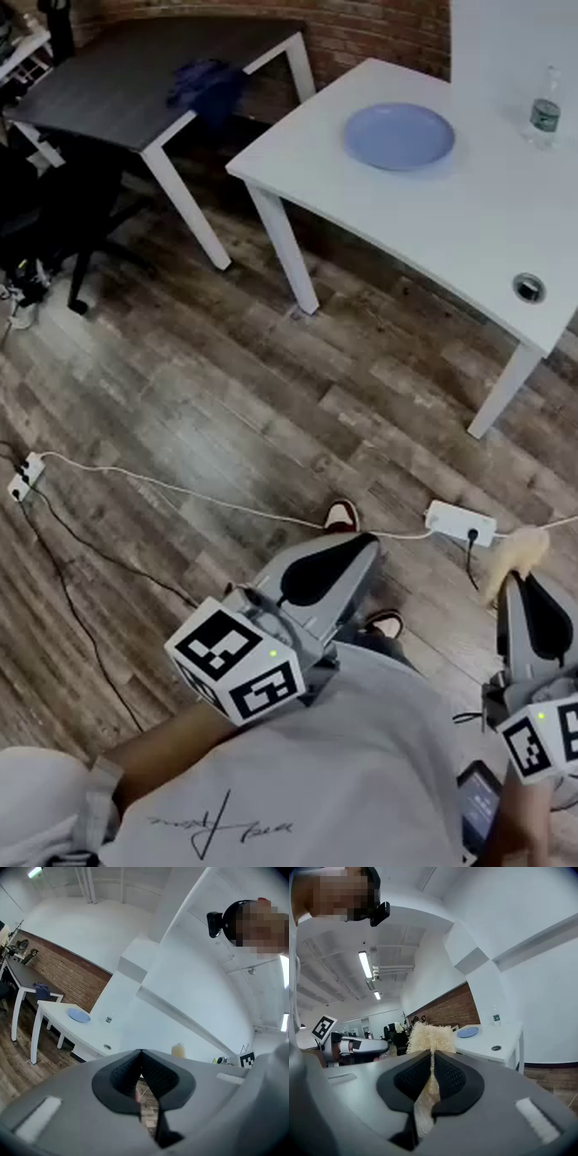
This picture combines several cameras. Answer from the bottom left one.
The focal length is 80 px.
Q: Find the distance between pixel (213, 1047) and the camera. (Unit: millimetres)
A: 1690 mm.
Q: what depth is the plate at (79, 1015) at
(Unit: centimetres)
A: 75.7 cm.
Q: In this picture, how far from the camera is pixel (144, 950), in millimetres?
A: 964 mm.
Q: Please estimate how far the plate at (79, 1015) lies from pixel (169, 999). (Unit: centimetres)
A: 116.8 cm.
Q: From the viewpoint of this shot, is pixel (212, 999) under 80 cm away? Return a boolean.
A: False
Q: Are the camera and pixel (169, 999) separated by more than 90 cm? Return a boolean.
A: True
